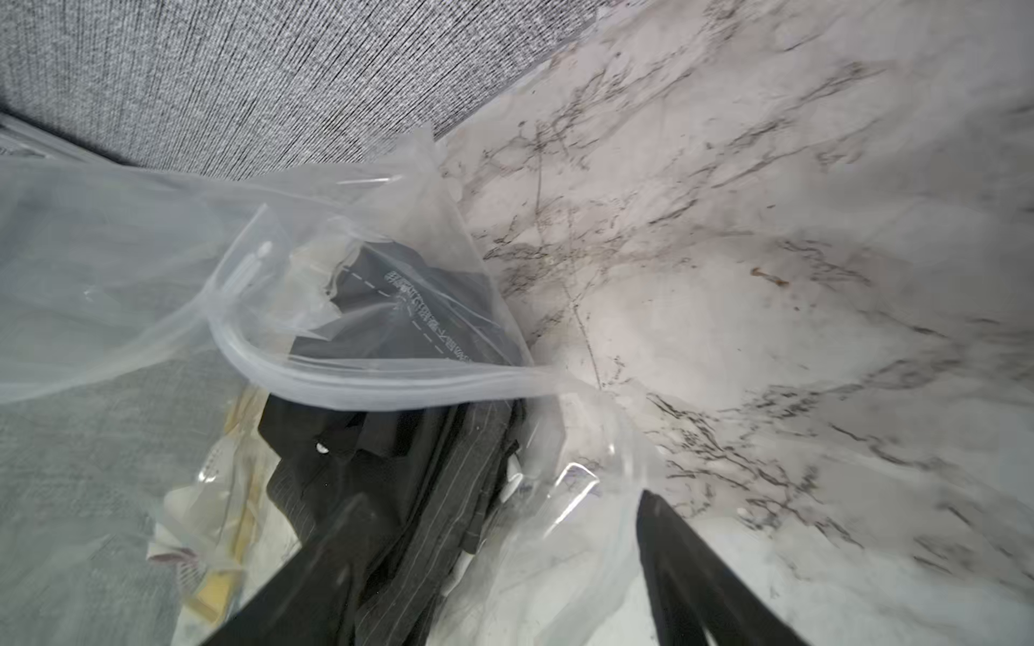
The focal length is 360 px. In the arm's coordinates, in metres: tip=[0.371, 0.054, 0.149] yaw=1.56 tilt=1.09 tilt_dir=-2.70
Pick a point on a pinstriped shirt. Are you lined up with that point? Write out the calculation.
Pinstriped shirt: at (404, 464)
Where the gripper would land if lowered straight down: (672, 514)
Offset right in the image ~ -0.150 m
Offset up in the image ~ 0.025 m
Image right, in the arm's axes = (cos(yaw), sin(yaw)) = (cos(1.56), sin(1.56)) = (0.011, 1.000)
Image up, in the arm's axes = (-sin(yaw), cos(yaw)) = (-1.000, 0.011)
Move = offset right * image right + offset up * image up = -0.150 * (0.011, 1.000) + 0.025 * (-1.000, 0.011) = (-0.027, -0.150) m
Target = tip + move = (0.371, 0.054) + (-0.027, -0.150) = (0.344, -0.096) m
Length of the move = sqrt((-0.027)**2 + (-0.150)**2) = 0.152 m
Lined up (within 0.02 m)? 0.152 >= 0.02, so no
